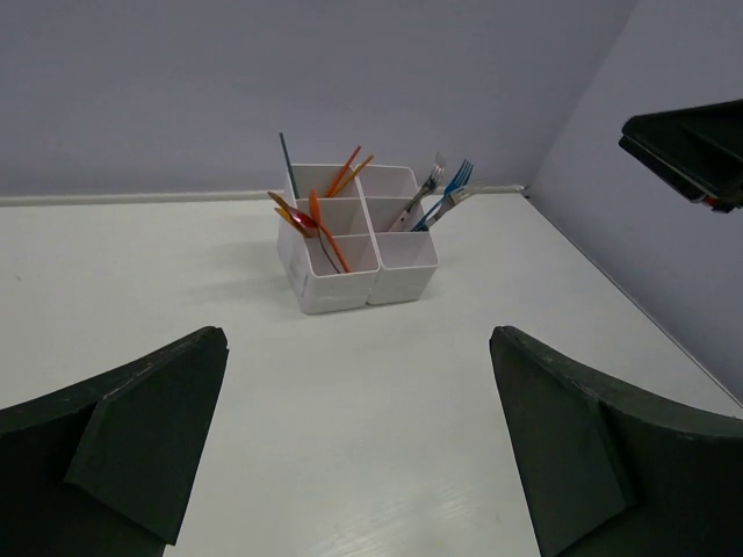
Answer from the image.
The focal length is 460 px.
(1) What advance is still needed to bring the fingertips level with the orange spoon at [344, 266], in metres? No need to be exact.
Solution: That'd be 0.30 m.
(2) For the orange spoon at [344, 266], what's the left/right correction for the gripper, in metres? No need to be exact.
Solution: Looks like 0.03 m to the left.
